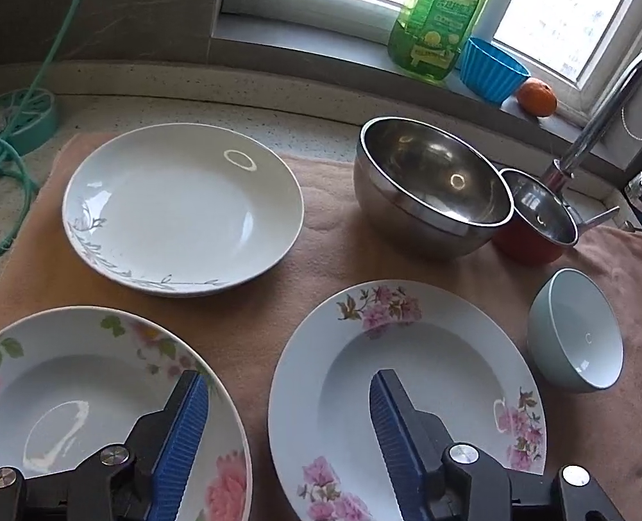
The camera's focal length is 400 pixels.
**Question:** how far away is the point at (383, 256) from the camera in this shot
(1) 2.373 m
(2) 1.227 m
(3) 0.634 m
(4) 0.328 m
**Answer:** 4

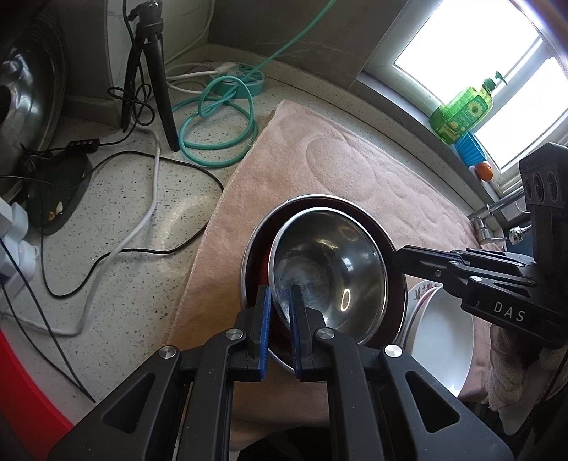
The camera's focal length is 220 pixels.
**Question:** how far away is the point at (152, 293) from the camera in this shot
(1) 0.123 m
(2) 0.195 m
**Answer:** 2

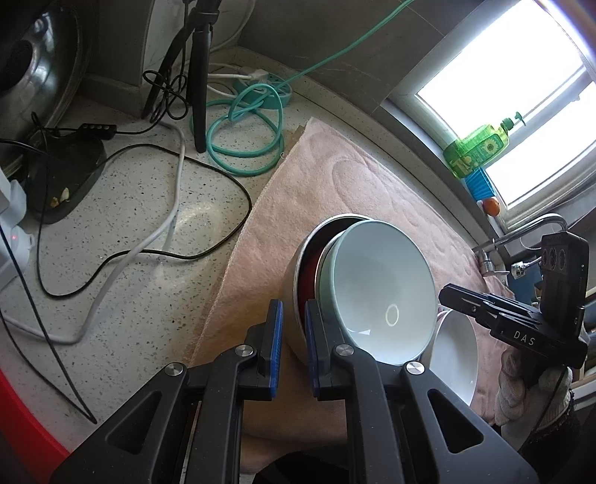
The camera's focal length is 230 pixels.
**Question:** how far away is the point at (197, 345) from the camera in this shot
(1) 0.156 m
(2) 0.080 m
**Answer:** 1

